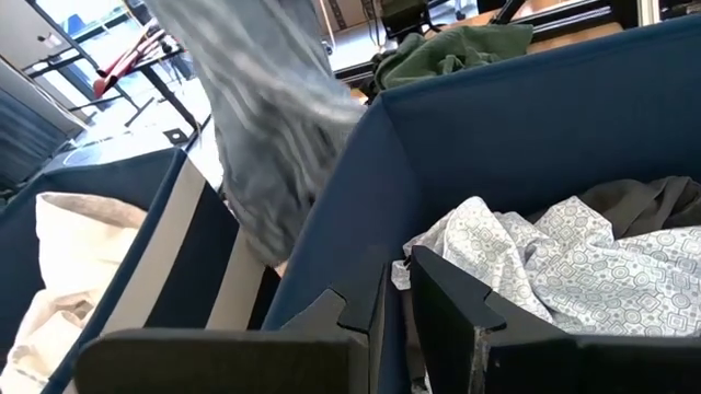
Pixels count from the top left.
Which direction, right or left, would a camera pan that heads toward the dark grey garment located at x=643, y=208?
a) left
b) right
b) right
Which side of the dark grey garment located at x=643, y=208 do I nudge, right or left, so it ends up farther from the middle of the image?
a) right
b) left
b) left
